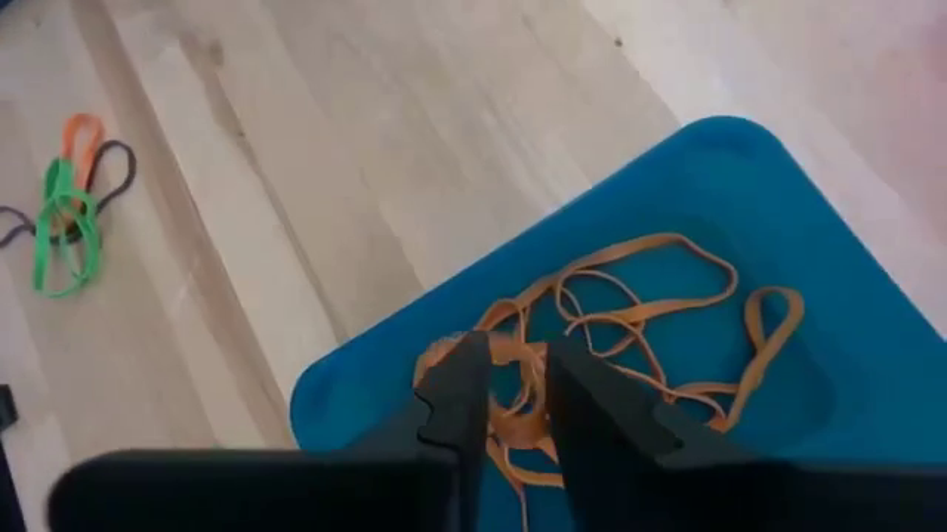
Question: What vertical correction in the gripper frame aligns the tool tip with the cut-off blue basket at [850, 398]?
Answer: 5.4 cm down

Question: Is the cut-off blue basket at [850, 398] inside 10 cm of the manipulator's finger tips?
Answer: nope

